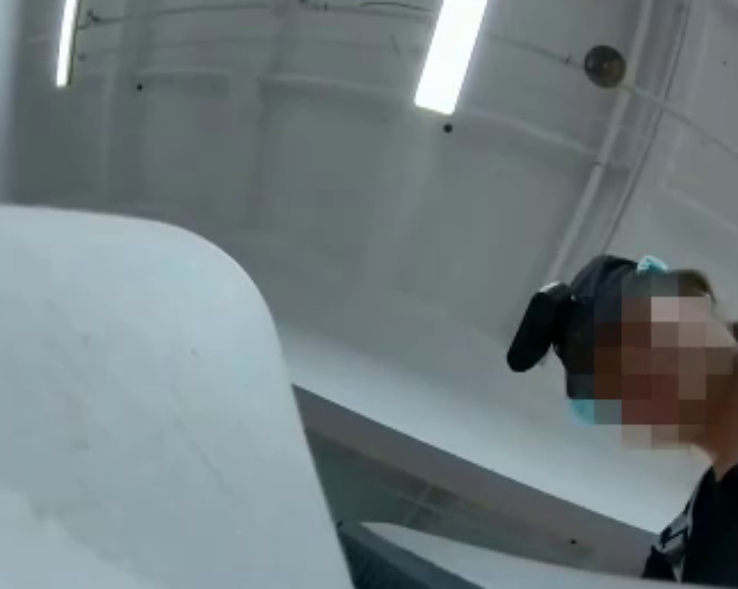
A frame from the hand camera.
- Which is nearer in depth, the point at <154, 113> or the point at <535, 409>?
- the point at <535, 409>
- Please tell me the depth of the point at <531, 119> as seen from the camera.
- 2.05 m
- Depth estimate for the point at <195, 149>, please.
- 2.87 m
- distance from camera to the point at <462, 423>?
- 1.57 m
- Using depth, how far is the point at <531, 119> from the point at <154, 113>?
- 3.21 m
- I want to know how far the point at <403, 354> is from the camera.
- 2.02 m
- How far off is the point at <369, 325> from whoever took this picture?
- 2.24 m
